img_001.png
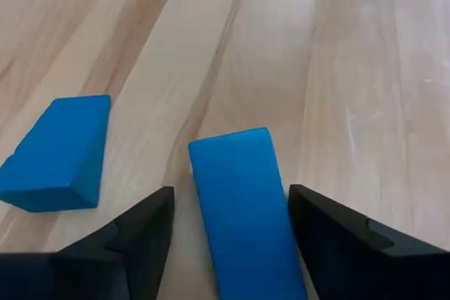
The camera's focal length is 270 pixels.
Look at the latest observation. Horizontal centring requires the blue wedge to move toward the right.
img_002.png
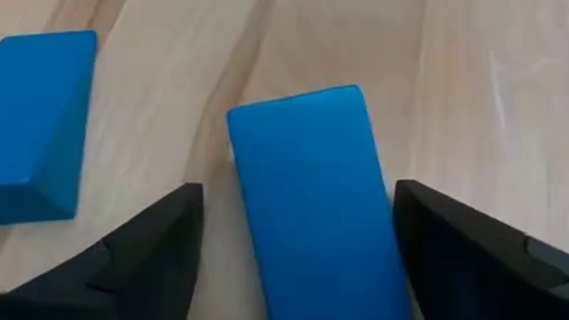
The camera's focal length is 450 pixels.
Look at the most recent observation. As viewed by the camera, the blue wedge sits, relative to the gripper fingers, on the left.
